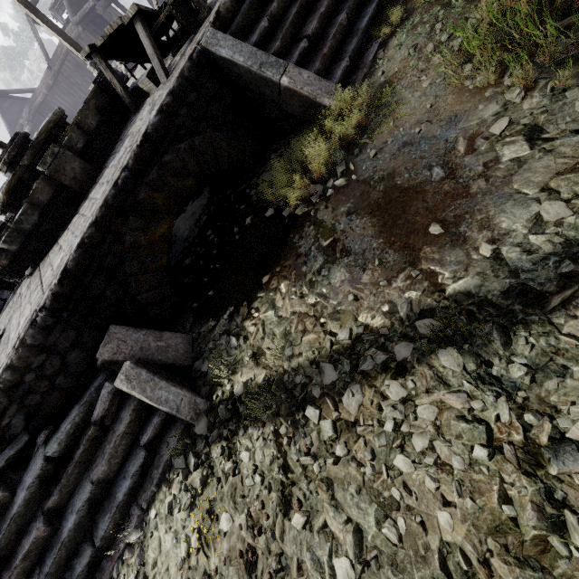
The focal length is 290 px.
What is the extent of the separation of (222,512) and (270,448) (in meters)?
0.77

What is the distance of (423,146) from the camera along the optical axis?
2.87 metres

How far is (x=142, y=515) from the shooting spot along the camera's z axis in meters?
3.29

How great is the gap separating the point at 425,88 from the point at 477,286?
2.44 meters

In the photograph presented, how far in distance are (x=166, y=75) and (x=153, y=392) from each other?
5152 mm

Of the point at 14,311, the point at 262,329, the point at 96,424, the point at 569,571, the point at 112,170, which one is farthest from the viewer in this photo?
the point at 14,311

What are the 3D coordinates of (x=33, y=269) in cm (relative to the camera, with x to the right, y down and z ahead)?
(-541, -43, 611)

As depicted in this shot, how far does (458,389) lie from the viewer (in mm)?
1890

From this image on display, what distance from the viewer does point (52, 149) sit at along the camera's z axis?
207 inches

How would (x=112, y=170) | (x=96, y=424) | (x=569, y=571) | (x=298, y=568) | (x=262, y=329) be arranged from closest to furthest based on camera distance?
1. (x=569, y=571)
2. (x=298, y=568)
3. (x=262, y=329)
4. (x=96, y=424)
5. (x=112, y=170)

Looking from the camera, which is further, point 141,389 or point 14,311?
point 14,311

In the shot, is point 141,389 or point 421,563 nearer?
point 421,563

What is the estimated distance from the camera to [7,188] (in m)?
6.31

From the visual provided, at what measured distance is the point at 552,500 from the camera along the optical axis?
4.79ft

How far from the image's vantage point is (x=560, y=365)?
5.36 ft

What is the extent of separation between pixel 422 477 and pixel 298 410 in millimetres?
1075

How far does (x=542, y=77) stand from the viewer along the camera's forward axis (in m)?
2.37

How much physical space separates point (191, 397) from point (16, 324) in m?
3.76

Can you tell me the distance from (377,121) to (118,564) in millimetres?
5846

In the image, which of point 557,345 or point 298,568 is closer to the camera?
point 557,345

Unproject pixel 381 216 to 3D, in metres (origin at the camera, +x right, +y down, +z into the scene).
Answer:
(0.90, -0.72, 2.85)

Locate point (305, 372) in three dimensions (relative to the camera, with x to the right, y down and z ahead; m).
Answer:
(0.15, 0.77, 2.69)

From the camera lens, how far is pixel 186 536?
280cm
